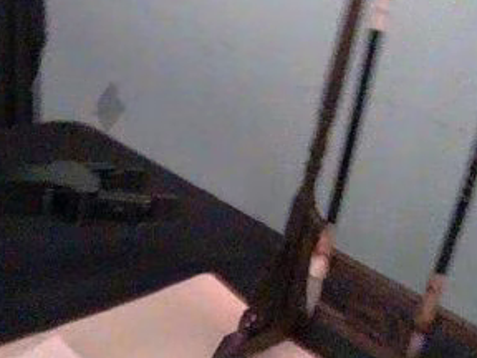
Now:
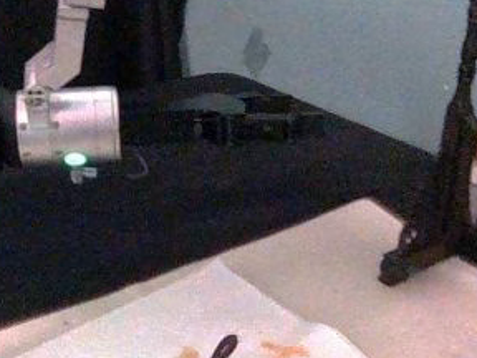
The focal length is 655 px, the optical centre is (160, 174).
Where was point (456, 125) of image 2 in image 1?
[300, 217]
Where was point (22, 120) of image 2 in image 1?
out of view
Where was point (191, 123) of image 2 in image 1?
[41, 193]
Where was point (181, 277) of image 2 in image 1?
[16, 353]
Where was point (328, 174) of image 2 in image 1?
[174, 244]
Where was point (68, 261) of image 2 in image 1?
out of view
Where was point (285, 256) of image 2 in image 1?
[127, 332]
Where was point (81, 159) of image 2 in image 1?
out of view
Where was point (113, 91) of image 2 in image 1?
out of view
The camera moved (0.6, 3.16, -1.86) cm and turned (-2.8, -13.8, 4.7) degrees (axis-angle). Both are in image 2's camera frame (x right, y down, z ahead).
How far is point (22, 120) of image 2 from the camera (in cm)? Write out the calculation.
Match in image 1: out of view, so can't triangulate
Depth by eye: about 46.0 cm
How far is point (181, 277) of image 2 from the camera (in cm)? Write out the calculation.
Match in image 1: (16, 353)
Lens distortion: small
Corrected for the turn = (16, 353) rotated by (2.8, 13.8, -4.7) degrees = (190, 320)
Disparity in y = 320 - 277 = 43 px
Pixels from centre = 320 - 174 = 146 px
Depth = (focal length * move down - pixels from centre * move ahead) / disparity = (655 * 3.16 - 146 * (-1.86)) / 43 = (2069.8 - (-271.56)) / 43 = 2341.36 / 43 = 54.5 cm
